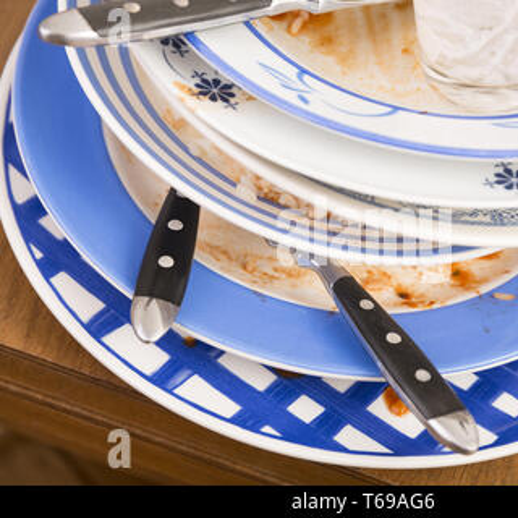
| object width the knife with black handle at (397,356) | 0.017 m |
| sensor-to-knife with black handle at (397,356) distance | 0.541 m |
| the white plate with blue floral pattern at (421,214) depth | 0.526 m |
